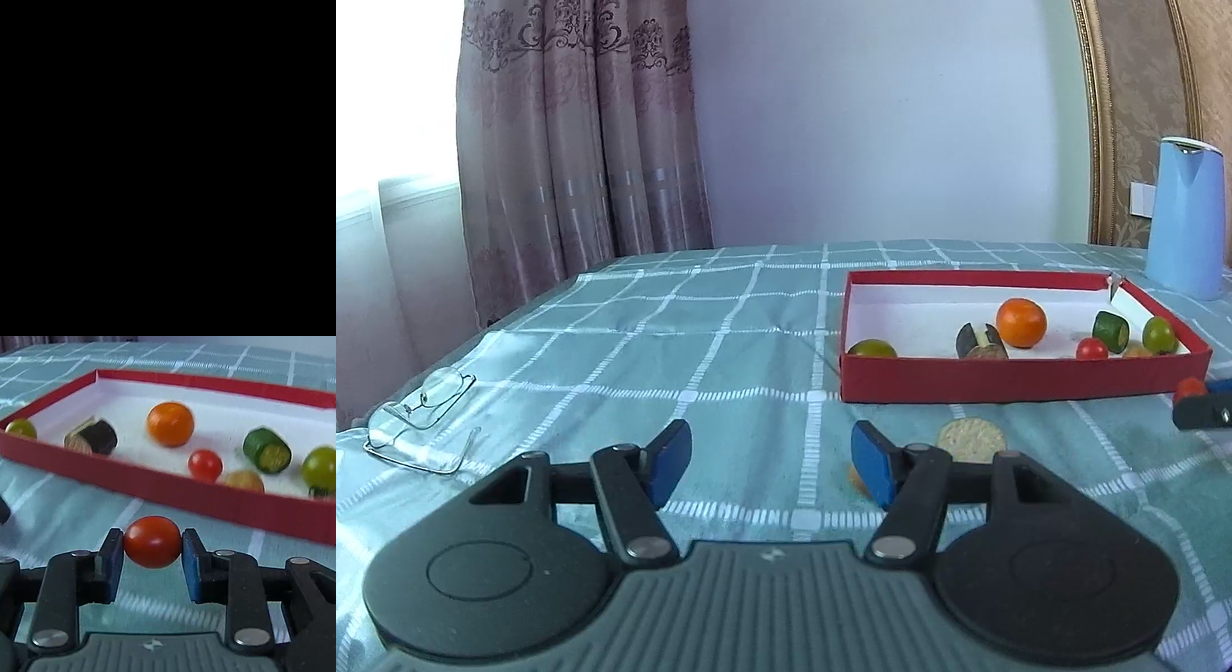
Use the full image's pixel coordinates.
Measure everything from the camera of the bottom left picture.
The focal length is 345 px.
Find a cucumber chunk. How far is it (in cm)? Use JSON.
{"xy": [267, 451], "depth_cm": 25.8}
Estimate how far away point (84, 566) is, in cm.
9.0
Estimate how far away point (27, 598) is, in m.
0.08
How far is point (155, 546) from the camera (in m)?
0.12
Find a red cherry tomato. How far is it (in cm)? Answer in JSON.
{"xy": [152, 547], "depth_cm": 11.8}
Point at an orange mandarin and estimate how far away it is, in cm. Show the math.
Pixel: (171, 423)
Edge pixels: (146, 424), (194, 424)
Apparent span = 194 - 146 = 48 px
True span ≈ 4.4 cm
Distance = focal length * true span / apparent span = 345 * 4.4 / 48 = 31.6 cm
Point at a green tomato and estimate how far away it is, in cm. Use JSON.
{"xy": [324, 467], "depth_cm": 22.5}
